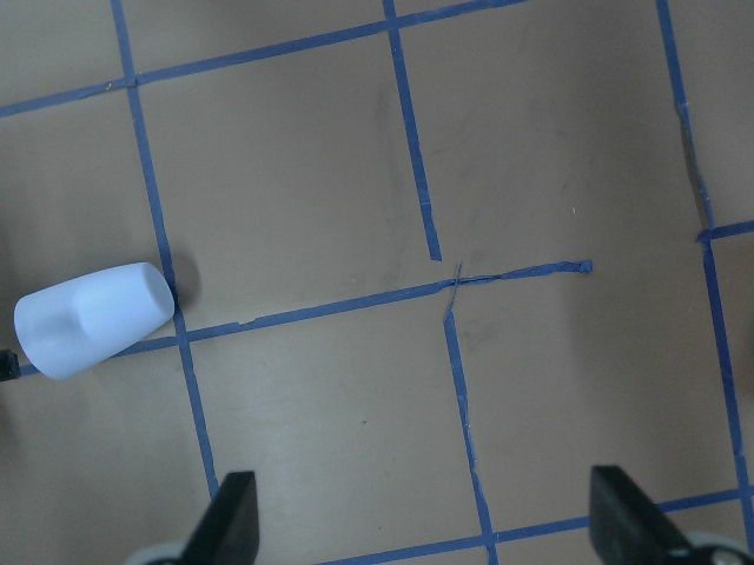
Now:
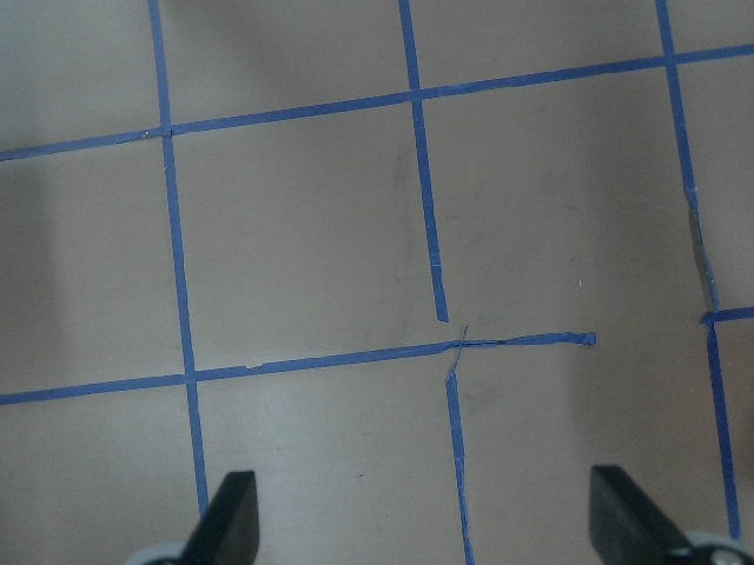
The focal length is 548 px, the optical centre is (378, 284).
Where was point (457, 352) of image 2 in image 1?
[453, 291]
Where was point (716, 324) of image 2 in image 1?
[713, 241]
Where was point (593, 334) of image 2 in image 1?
[589, 262]
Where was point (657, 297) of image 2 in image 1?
[653, 218]
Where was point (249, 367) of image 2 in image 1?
[241, 323]
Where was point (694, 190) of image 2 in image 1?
[685, 104]
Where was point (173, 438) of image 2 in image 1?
[171, 400]
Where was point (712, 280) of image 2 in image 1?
[706, 198]
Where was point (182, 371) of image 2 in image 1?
[172, 333]
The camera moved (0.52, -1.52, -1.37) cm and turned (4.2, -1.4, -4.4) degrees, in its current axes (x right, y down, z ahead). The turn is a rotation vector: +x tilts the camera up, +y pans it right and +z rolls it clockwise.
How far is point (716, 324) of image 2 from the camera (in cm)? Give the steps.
Same point in image 1: (713, 241)
Lens distortion: small
Corrected for the turn = (713, 241) rotated by (-4.2, 1.4, 4.4) degrees = (732, 308)
Disparity in x = 732 - 716 = 16 px
Pixels from centre = 732 - 378 = 354 px
Depth = (focal length · move right - pixels from centre · move ahead) / disparity = (548 · 0.52 - 354 · (-1.37)) / 16 = (284.96 - (-484.98)) / 16 = 769.94 / 16 = 48.1 cm
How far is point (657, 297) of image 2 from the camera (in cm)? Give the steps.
Same point in image 1: (653, 218)
Lens distortion: small
Corrected for the turn = (653, 218) rotated by (-4.2, 1.4, 4.4) degrees = (671, 280)
Disparity in y = 280 - 297 = -17 px
Pixels from centre = 280 - 284 = -4 px
Depth = (focal length · move down - pixels from centre · move ahead) / disparity = (548 · (-1.52) - (-4) · (-1.37)) / (-17) = (-832.96 - 5.48) / (-17) = -838.44 / (-17) = 49.3 cm
